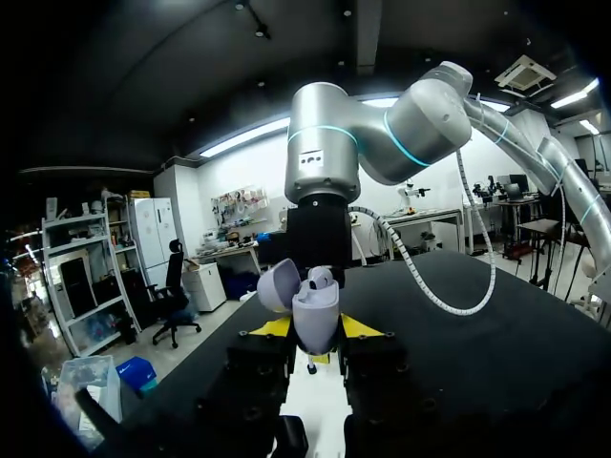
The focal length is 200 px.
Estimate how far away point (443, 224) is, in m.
2.726
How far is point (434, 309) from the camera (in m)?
0.306
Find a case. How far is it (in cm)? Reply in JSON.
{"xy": [315, 320], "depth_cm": 9.8}
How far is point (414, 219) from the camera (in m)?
2.074
